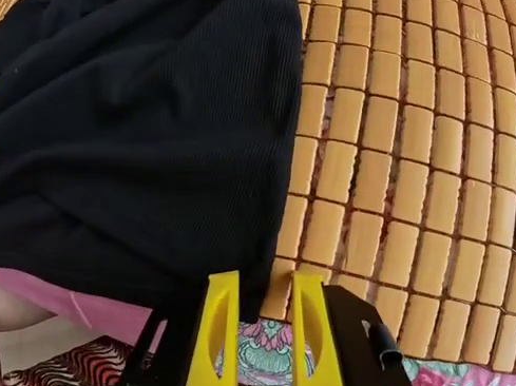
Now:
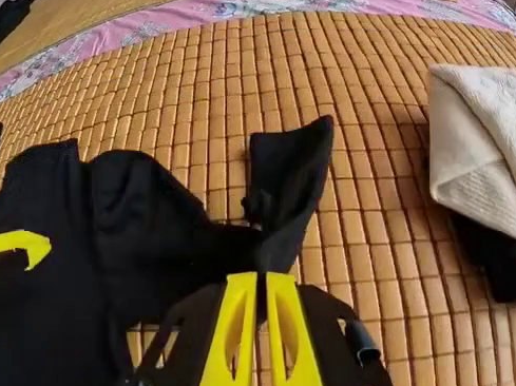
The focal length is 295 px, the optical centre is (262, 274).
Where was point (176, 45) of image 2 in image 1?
out of view
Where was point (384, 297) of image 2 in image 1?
out of view
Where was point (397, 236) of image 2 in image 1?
out of view
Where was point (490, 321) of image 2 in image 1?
out of view
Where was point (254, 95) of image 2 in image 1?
out of view
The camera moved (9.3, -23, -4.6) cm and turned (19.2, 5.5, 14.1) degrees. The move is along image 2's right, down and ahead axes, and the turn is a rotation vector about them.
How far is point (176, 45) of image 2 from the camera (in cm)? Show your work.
In image 1: out of view, so can't triangulate
Depth by eye ≈ 40.1 cm
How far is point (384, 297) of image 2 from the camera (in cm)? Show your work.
In image 1: out of view, so can't triangulate
Depth by eye ≈ 26.1 cm
